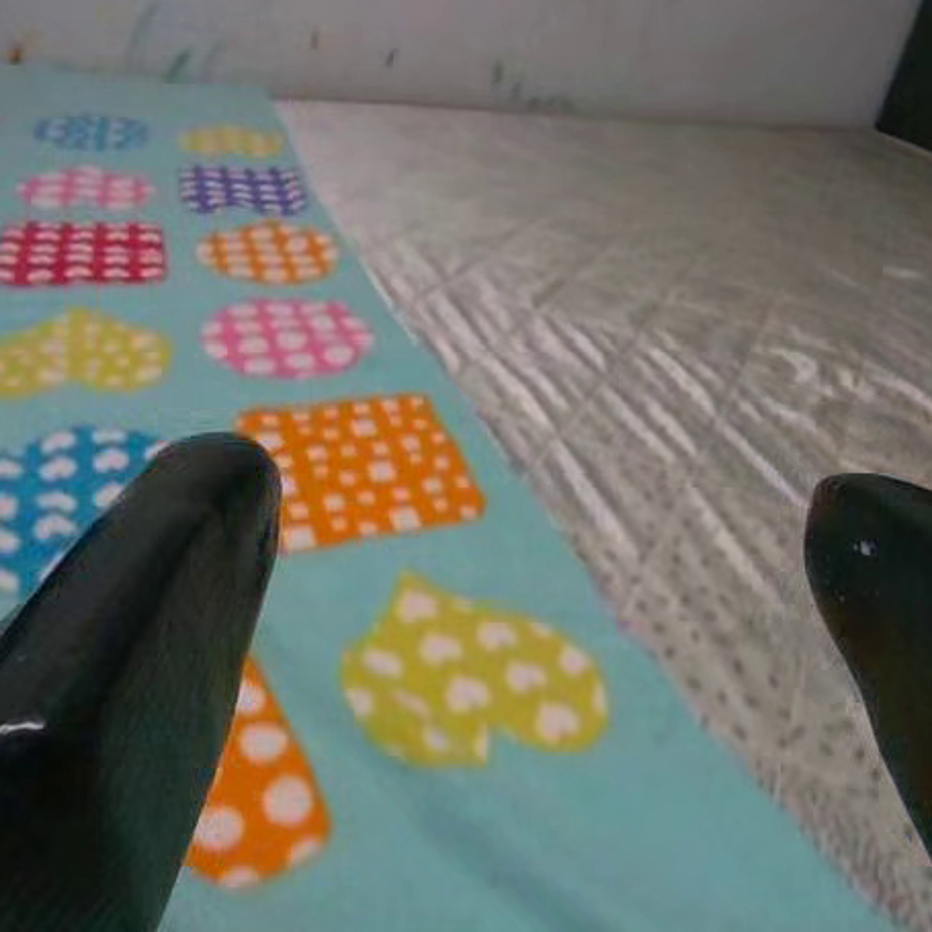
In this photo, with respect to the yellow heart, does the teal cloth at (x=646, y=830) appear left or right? right
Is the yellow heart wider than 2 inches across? yes
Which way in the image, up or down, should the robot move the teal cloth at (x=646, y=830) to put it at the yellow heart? up
